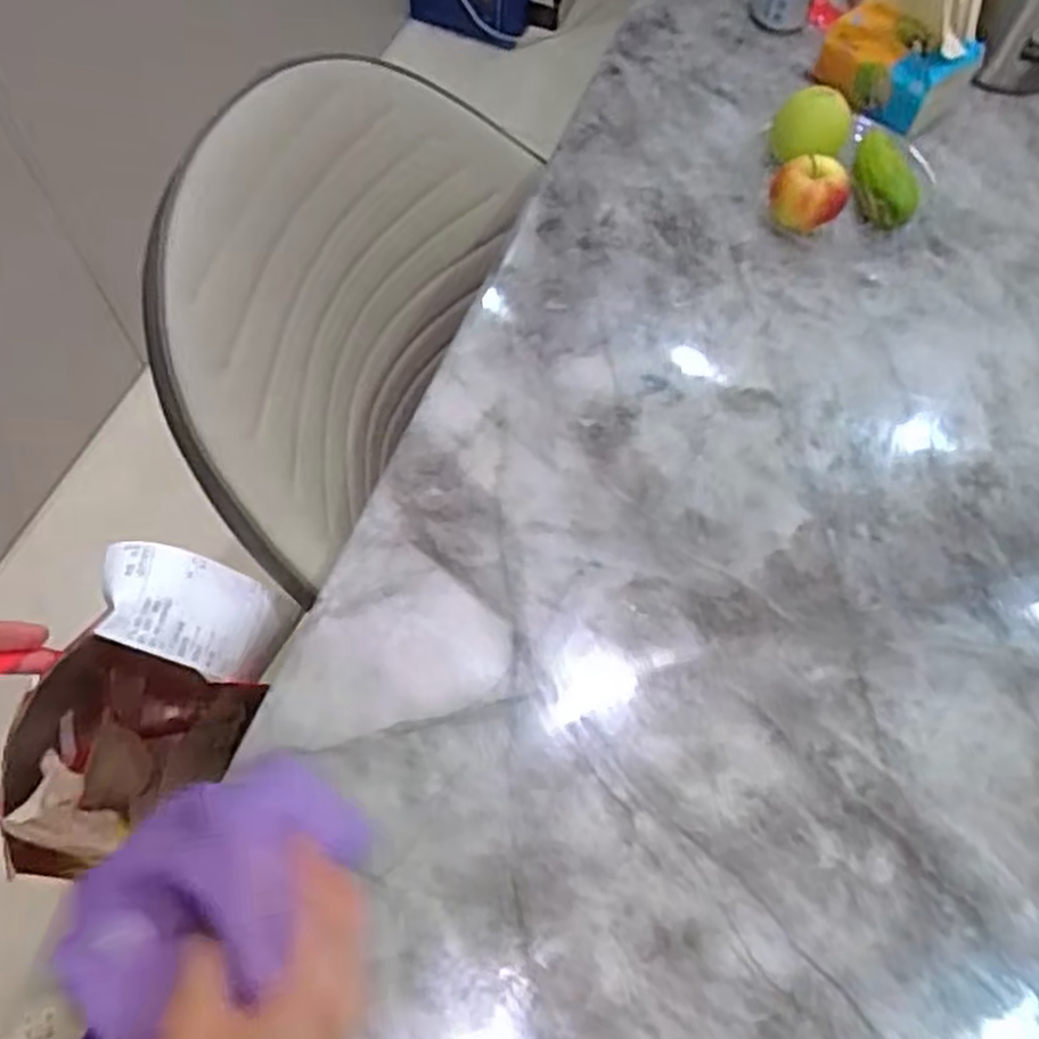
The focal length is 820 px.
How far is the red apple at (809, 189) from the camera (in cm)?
75.5
